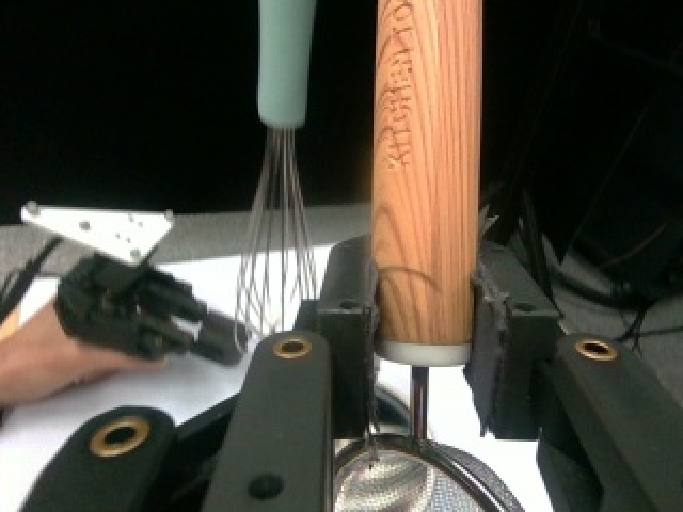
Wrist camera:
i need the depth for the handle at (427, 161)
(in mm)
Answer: 88 mm.
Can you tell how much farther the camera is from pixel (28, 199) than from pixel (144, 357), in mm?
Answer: I'd say 865 mm.
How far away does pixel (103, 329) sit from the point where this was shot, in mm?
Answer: Its depth is about 336 mm.
